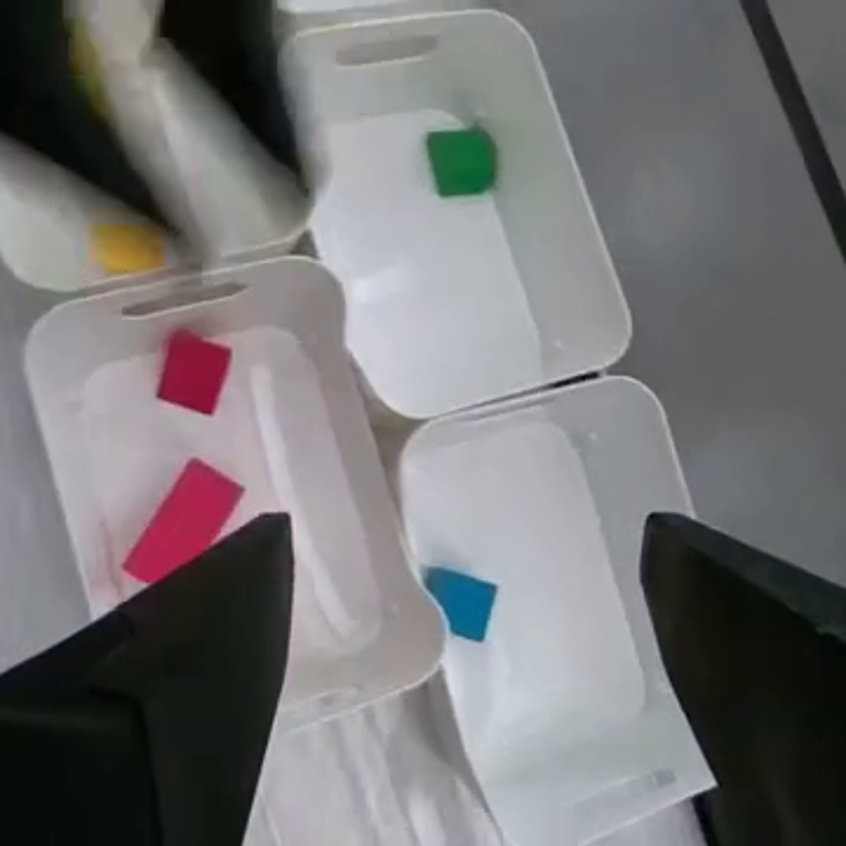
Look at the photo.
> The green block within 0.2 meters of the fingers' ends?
No.
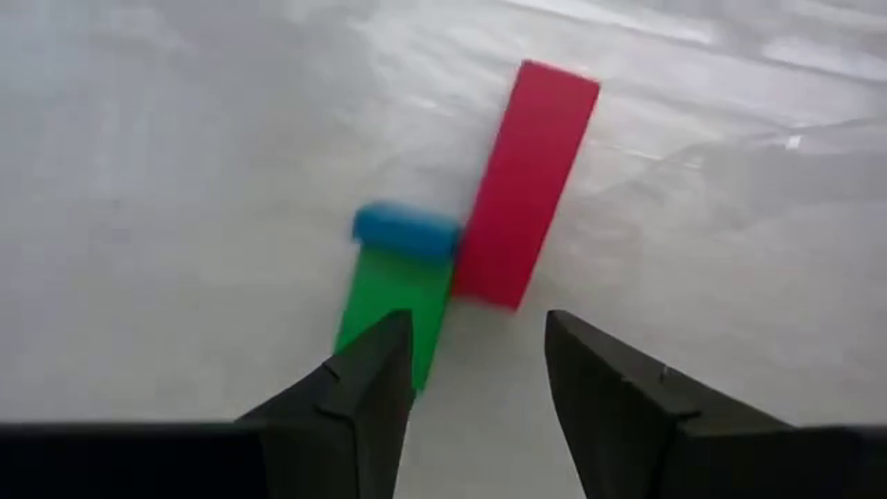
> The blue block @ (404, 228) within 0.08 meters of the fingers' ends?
Yes.
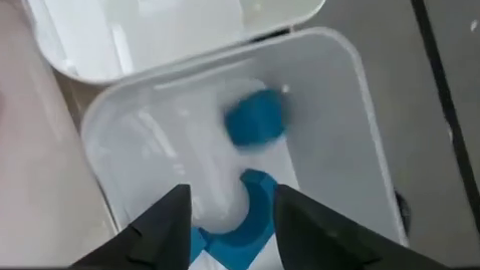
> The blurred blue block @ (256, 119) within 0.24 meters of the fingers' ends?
Yes.
